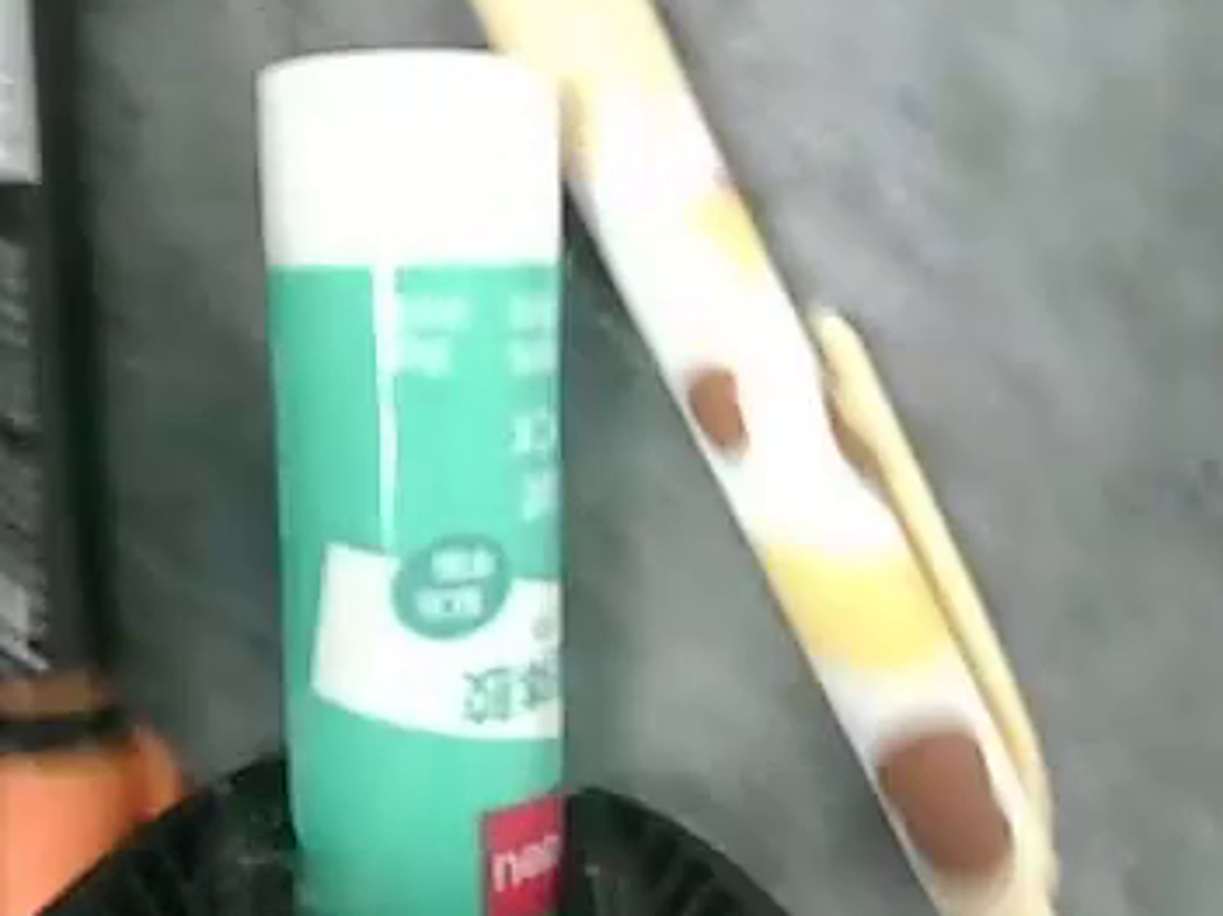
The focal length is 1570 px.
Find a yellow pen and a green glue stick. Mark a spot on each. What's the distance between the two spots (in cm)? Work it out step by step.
Yellow pen: at (716, 402), depth ≈ 11.4 cm
Green glue stick: at (412, 538), depth ≈ 10.0 cm
Difference in the image plane ≈ 2.3 cm
Depth difference = 11.4 − 10.0 = 1.4 cm
Distance = √(difference in the image plane² + depth difference²) = √(2.3² + 1.4²) = 2.7 cm
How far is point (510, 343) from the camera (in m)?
0.10
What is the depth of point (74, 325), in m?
0.11
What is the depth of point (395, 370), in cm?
9.8
